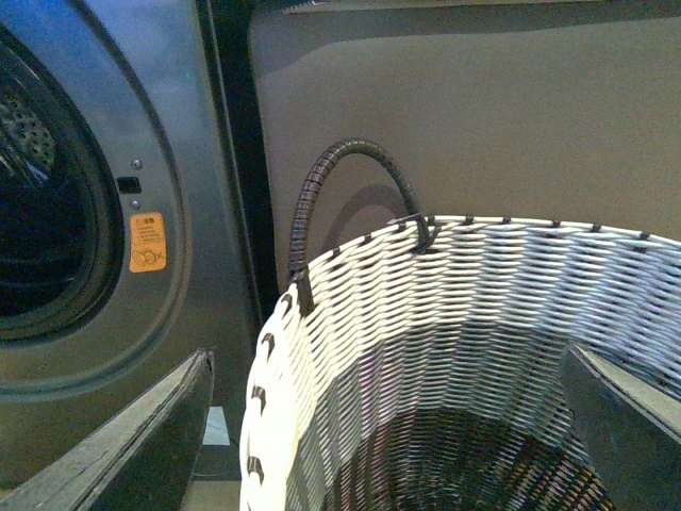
Operator: What's the z-distance of the woven basket at pixel column 457, row 309 from the camera (centimeters)? Digits only.
Robot: 40.8
Operator: What's the range from the camera to the point at column 329, row 301 (centimeters)? Digits only.
Robot: 31.8
Operator: Q: distance between the woven basket at pixel column 457, row 309 and the point at column 164, row 422 (centimeters)? Digits only.
Robot: 36.2
Operator: Find out if the point at column 164, row 422 is farther than 4.5 centimeters from the camera
Answer yes or no.
Robot: yes
Operator: Is the point at column 214, row 181 less than 18 centimeters from the camera? Answer yes or no.
Robot: no
